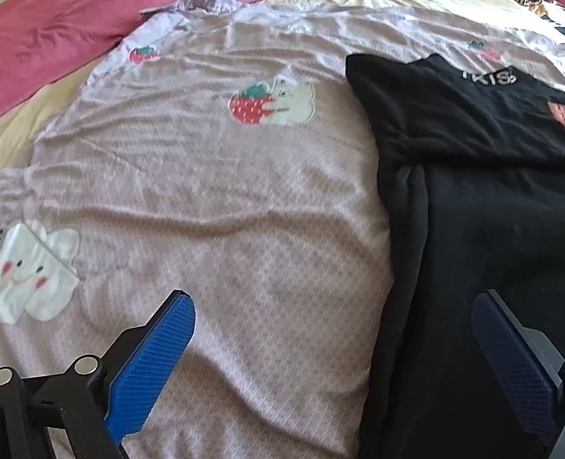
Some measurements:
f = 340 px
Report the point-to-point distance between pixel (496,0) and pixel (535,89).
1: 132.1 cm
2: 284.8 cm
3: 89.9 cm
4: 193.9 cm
3: 89.9 cm
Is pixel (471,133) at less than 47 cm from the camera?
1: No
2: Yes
2: Yes
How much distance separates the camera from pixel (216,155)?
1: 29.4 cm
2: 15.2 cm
1: 29.4 cm
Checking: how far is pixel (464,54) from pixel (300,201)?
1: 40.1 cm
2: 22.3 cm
1: 40.1 cm
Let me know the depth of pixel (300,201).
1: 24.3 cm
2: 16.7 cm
1: 24.3 cm
